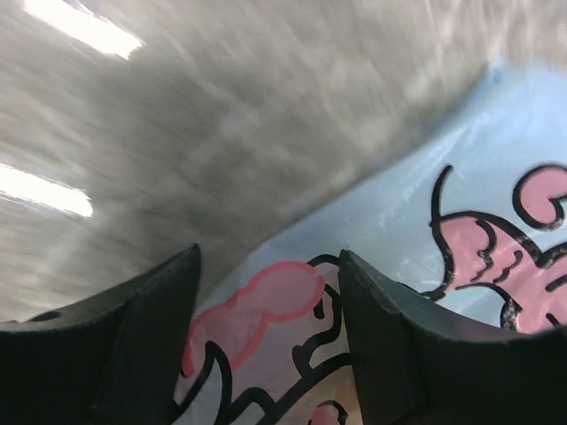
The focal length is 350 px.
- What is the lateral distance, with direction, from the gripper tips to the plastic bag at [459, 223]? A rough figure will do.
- right 4 inches
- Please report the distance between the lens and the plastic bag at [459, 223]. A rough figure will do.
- about 7 inches
